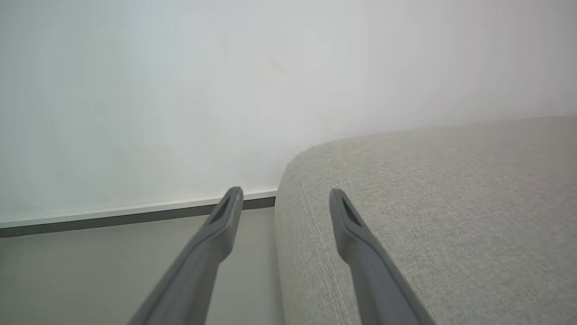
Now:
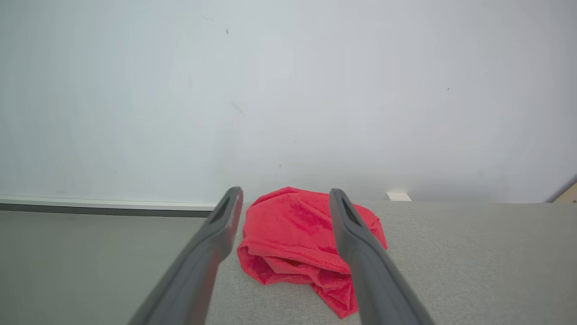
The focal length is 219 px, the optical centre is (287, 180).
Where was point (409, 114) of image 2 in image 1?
[423, 31]
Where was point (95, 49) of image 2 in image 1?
[85, 14]
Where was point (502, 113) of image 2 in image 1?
[512, 15]
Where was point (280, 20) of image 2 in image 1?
out of view
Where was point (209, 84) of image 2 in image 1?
[209, 33]
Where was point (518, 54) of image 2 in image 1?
out of view
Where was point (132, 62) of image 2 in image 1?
[126, 21]
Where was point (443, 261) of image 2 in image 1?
[524, 133]
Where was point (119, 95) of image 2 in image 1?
[114, 65]
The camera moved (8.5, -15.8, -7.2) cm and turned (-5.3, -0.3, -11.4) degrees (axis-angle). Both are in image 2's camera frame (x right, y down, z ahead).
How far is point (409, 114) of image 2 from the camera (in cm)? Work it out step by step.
In image 1: (423, 31)
Lens distortion: too large to triangulate
Depth by eye ≈ 52.5 cm
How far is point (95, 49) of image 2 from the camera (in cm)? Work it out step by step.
In image 1: (85, 14)
Lens distortion: too large to triangulate
Depth by eye ≈ 44.0 cm
